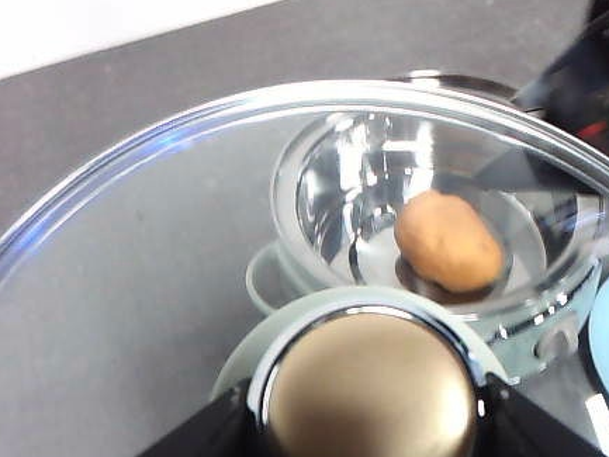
**Question:** Teleop here, how wide is the potato so I can set the jaws? Report lengths in inches.
**Answer:** 3.3

**Question:** Depth reading at the potato? Report lengths in inches.
**Answer:** 17.2

